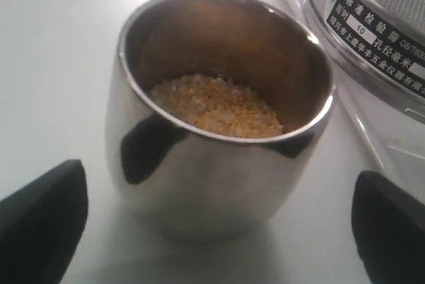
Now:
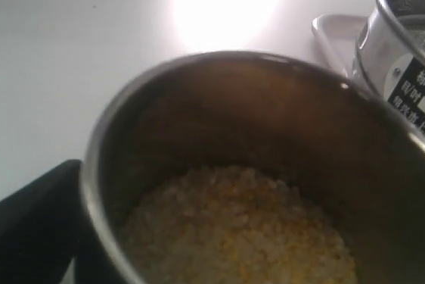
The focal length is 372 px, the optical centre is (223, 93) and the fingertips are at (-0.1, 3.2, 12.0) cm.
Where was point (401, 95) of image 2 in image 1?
[336, 14]
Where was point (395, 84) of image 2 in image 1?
[331, 7]
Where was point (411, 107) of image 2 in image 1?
[341, 24]
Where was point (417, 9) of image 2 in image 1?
out of view
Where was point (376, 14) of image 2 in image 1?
out of view
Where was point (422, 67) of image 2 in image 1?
out of view
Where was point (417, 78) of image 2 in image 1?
[346, 1]
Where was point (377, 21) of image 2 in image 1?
out of view
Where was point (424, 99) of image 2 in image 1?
[350, 16]
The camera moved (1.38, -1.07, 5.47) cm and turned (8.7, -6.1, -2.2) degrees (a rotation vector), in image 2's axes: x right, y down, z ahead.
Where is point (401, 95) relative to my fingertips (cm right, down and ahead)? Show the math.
In image 1: (336, 14)
Lens distortion: small
With the camera's turn undone = (336, 14) rotated by (-8.7, 6.1, 2.2) degrees = (380, 75)
Disparity in x = 380 - 401 = -21 px
Pixels from centre = 380 - 223 = 157 px
Depth = (focal length × move right - pixels from centre × move ahead) / disparity = (372 × 1.38 - 157 × 5.47) / (-21) = (513.36 - 858.79) / (-21) = -345.43 / (-21) = 16.4 cm
Right of the camera = (x - centre x) × depth / focal length = (401 - 223) × 16.4 / 372 = 7.8 cm
Down from the camera = (y - centre y) × depth / focal length = (95 - 93) × 16.4 / 372 = 0.1 cm
From the fingertips = (right, down, depth) - fingertips = (7.8, 0.1, 16.4) - (-0.1, 3.2, 12.0) = (7.9, -3.1, 4.4) cm
Is that point where the fingertips would close? no
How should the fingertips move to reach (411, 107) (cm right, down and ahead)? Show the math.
In image 1: (341, 24)
Lens distortion: small
With the camera's turn undone = (341, 24) rotated by (-8.7, 6.1, 2.2) degrees = (386, 85)
Disparity in x = 386 - 411 = -25 px
Pixels from centre = 386 - 223 = 163 px
Depth = (focal length × move right - pixels from centre × move ahead) / disparity = (372 × 1.38 - 163 × 5.47) / (-25) = (513.36 - 891.61) / (-25) = -378.25 / (-25) = 15.1 cm
Right of the camera = (x - centre x) × depth / focal length = (411 - 223) × 15.1 / 372 = 7.6 cm
Down from the camera = (y - centre y) × depth / focal length = (107 - 93) × 15.1 / 372 = 0.6 cm
From the fingertips = (right, down, depth) - fingertips = (7.6, 0.6, 15.1) - (-0.1, 3.2, 12.0) = (7.7, -2.6, 3.1) cm
Is that point where the fingertips would close? no
